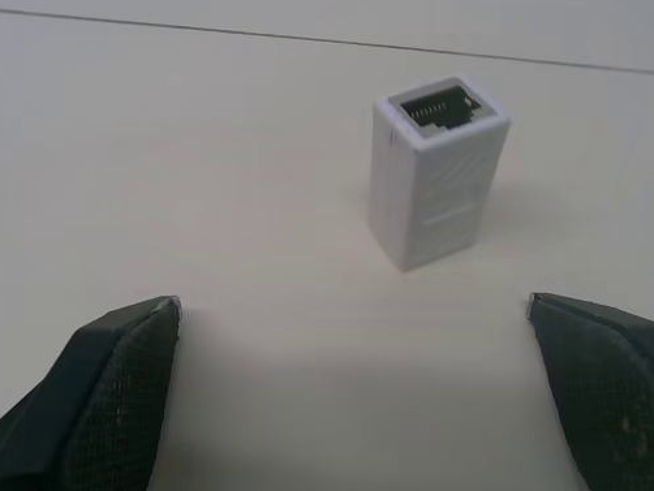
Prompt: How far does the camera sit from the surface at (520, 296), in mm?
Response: About 106mm from the camera.

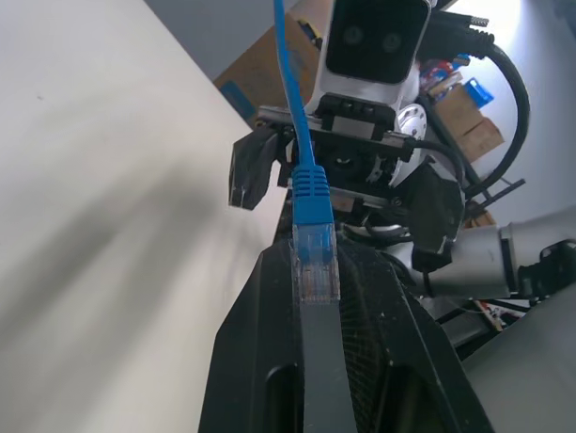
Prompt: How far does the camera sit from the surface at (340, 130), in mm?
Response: About 179mm from the camera.

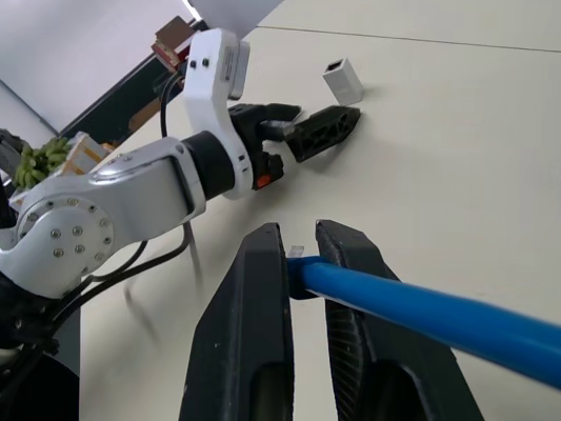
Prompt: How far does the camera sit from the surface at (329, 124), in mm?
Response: About 316mm from the camera.

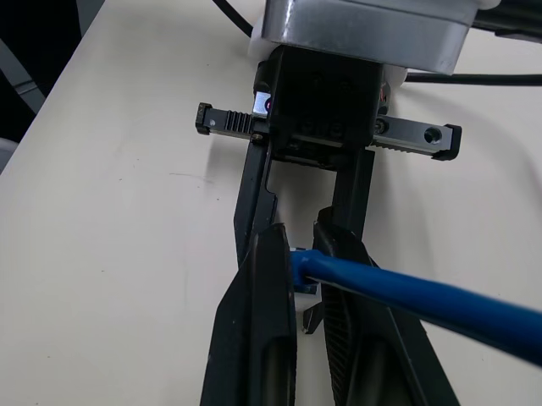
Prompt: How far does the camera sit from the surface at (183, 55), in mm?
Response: About 209mm from the camera.

